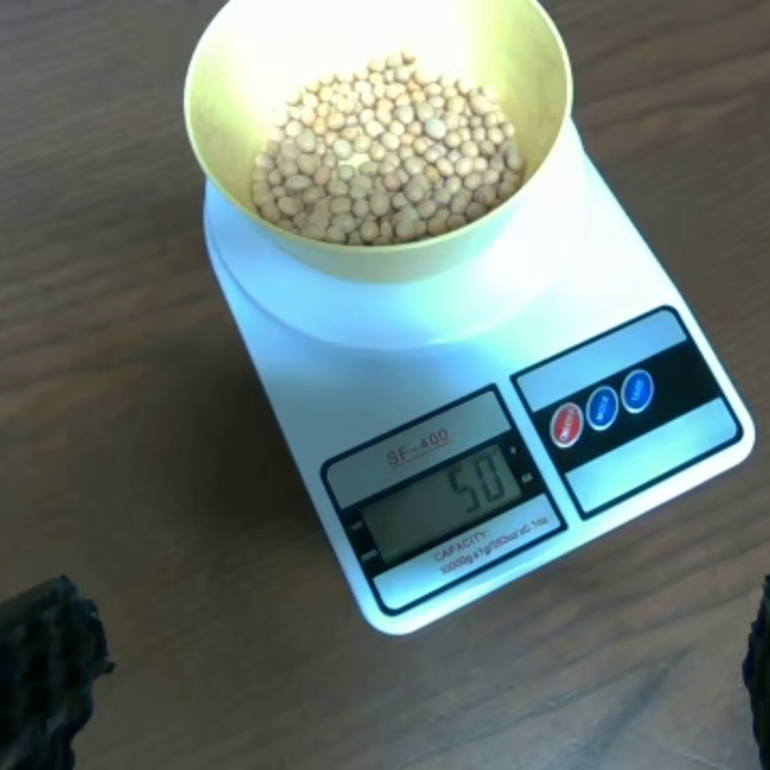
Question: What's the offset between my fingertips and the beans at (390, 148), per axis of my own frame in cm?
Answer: left by 1.4 cm, up by 4.0 cm and forward by 18.6 cm

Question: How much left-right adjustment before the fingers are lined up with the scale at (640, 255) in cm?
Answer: right by 7.9 cm

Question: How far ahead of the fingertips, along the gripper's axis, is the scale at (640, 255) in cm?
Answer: 18.6 cm

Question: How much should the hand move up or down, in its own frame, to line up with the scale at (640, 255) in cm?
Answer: up by 0.1 cm

